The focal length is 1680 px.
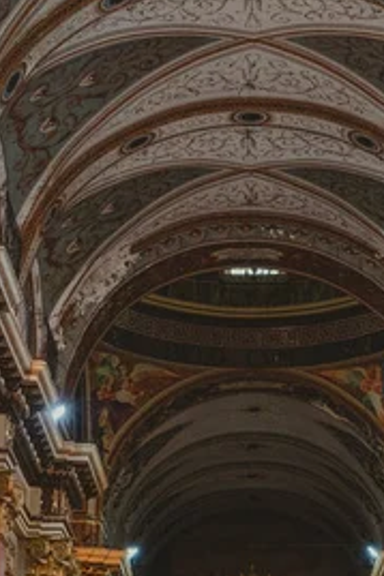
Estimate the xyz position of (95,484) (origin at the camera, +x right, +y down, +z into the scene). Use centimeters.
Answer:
(-139, 284, 2425)

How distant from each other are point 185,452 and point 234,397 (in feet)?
9.55

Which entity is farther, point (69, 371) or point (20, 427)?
point (69, 371)

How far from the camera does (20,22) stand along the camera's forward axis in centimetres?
1600

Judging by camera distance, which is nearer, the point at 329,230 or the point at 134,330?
the point at 329,230

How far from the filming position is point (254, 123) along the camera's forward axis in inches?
808

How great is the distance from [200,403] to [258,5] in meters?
14.4

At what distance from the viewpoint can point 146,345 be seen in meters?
29.5

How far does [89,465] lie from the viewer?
22.9 metres

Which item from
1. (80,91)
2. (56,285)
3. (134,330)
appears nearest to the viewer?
(80,91)

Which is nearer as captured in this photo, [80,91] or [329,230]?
[80,91]

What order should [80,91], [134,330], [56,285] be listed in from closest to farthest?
1. [80,91]
2. [56,285]
3. [134,330]

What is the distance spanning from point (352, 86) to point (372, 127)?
2.41ft

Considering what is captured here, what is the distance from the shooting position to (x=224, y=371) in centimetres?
2975

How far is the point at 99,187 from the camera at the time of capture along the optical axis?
68.0 ft

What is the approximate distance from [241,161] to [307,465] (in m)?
15.5

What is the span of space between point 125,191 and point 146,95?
8.86ft

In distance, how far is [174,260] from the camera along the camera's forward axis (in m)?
23.7

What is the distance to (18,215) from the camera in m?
19.2

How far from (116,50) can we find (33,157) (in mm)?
1699

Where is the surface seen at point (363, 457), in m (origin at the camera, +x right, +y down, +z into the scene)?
(3.27, 3.23, 31.99)

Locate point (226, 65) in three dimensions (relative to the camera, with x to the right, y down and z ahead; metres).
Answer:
(0.39, -2.53, 19.10)

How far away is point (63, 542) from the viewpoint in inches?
852
